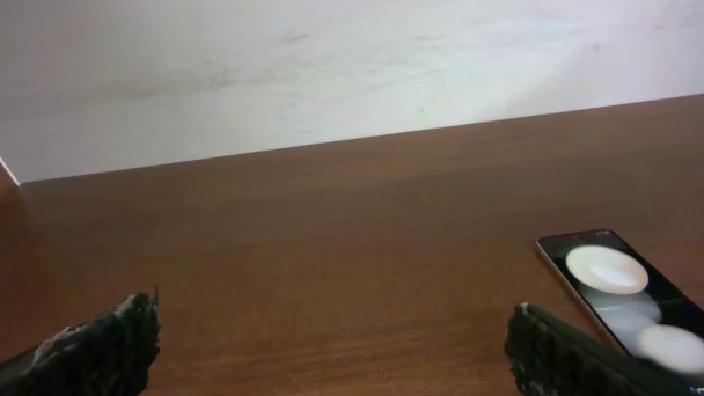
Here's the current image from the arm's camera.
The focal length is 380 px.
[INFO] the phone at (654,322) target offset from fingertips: 9 in to the right, then 5 in down, then 5 in forward.
